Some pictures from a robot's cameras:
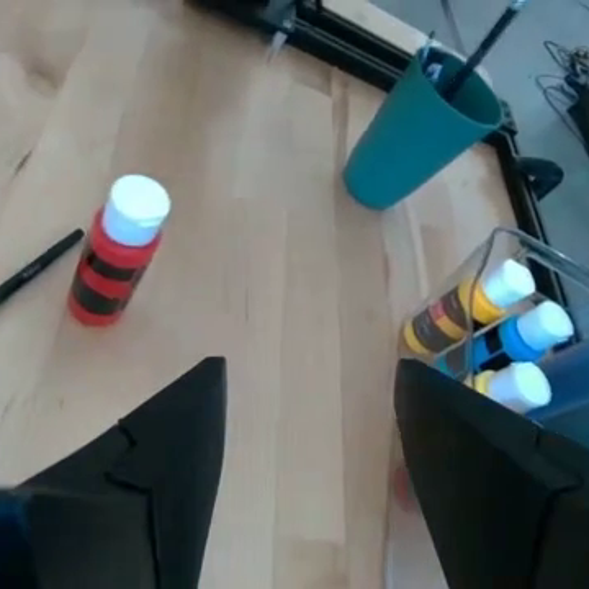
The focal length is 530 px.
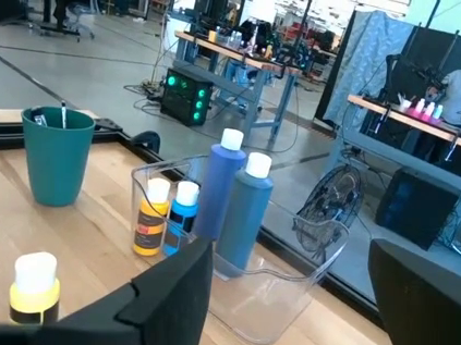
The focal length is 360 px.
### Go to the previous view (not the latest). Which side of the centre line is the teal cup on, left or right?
right

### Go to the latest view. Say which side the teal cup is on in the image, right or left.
left

